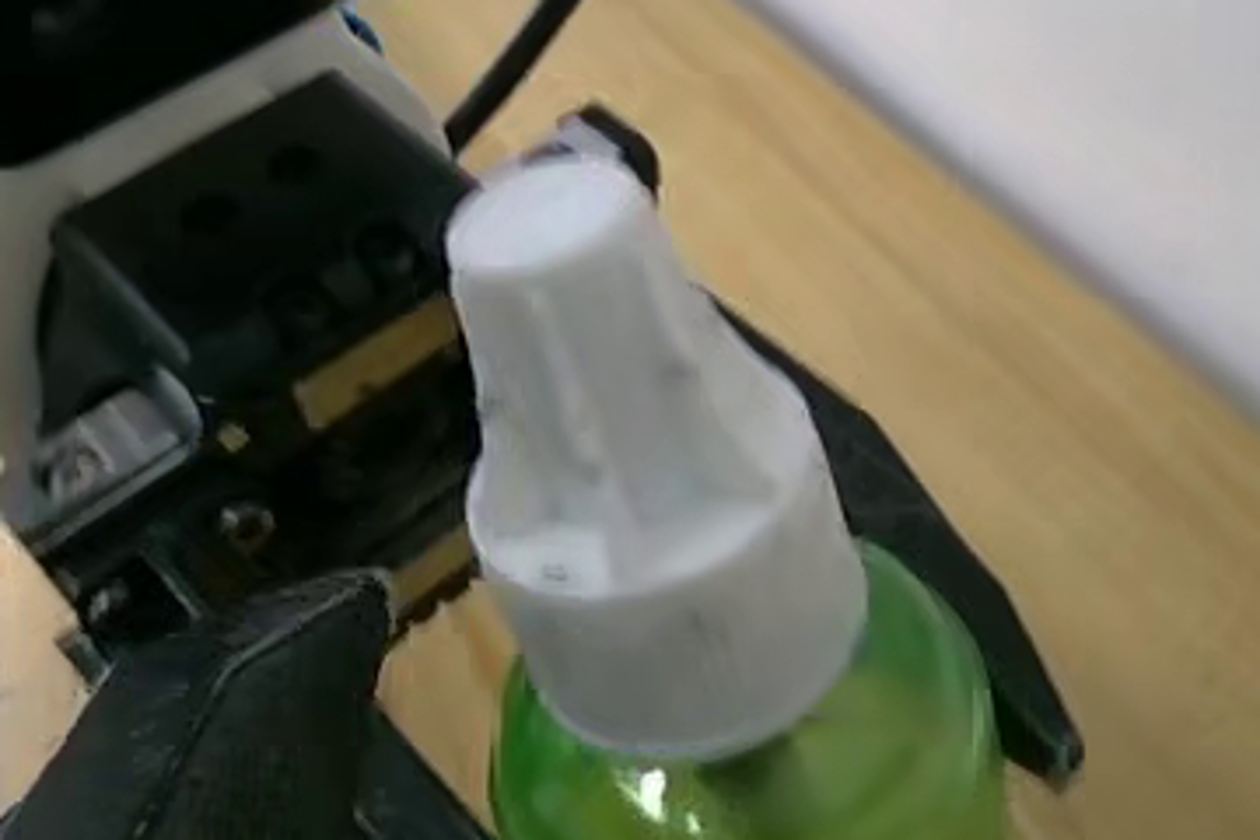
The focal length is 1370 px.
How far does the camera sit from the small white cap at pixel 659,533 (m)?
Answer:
It's about 0.089 m away.
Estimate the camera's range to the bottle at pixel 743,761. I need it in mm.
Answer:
About 100 mm.
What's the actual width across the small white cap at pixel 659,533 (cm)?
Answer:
Around 2.4 cm across.
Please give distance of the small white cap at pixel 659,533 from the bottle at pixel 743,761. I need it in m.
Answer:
I get 0.021 m.
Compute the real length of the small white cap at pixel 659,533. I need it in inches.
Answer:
close to 1.7 in
